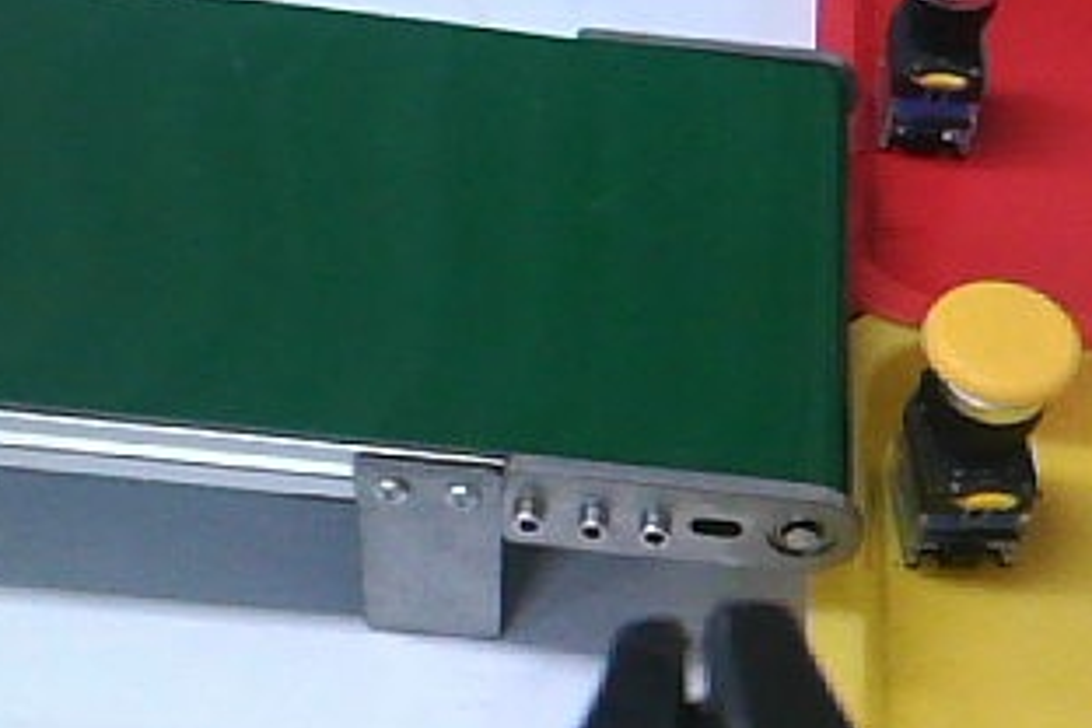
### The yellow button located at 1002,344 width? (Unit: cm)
3.6 cm.

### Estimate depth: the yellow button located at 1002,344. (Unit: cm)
40.9 cm.

